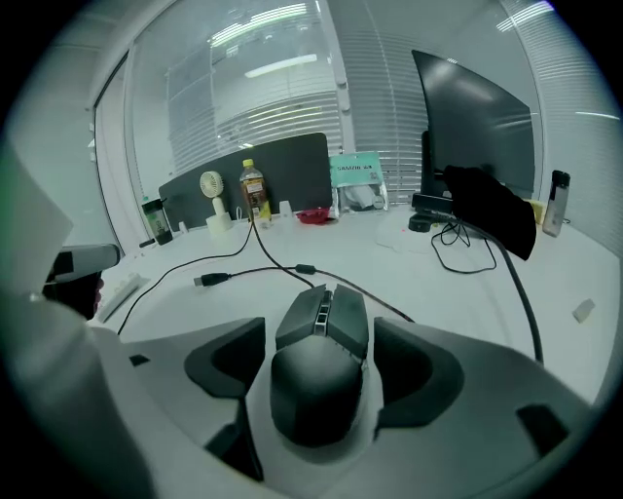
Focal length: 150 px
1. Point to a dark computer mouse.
(321, 375)
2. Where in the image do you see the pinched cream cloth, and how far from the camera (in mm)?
not in the image
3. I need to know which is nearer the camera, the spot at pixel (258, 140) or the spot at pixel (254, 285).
spot at pixel (254, 285)
